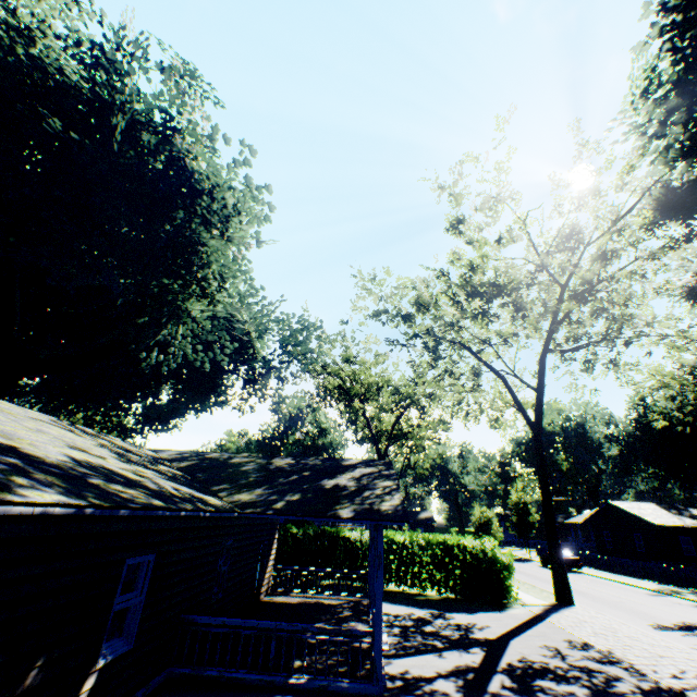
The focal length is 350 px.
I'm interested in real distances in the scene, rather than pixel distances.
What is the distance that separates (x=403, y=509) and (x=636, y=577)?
3510 centimetres

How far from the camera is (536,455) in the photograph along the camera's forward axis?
70.2 ft

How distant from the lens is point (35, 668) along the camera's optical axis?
481cm

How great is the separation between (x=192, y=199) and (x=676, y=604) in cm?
3365

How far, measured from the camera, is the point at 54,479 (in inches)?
169

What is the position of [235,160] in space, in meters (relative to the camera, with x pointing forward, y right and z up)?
(22.44, -7.26, 12.10)

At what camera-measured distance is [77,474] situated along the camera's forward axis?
200 inches

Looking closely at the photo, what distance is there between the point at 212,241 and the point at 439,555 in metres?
21.2

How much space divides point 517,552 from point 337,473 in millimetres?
52731

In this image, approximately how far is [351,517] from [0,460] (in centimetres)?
699

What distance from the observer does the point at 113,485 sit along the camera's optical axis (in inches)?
213

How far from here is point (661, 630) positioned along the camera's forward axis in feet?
47.7

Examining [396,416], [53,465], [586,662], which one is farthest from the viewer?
[396,416]

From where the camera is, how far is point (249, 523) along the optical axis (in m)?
13.8

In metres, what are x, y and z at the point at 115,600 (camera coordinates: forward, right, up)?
(6.34, -4.23, -4.59)

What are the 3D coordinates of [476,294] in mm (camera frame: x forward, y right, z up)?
(20562, 7550, 3181)

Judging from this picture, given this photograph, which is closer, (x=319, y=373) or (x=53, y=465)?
(x=53, y=465)

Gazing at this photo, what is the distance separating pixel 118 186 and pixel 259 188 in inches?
452

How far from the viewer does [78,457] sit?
20.7ft

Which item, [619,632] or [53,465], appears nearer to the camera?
[53,465]

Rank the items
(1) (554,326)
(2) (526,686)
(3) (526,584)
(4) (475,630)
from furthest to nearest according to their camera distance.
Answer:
(3) (526,584)
(1) (554,326)
(4) (475,630)
(2) (526,686)

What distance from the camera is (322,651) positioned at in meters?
9.92

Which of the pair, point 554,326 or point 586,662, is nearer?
point 586,662
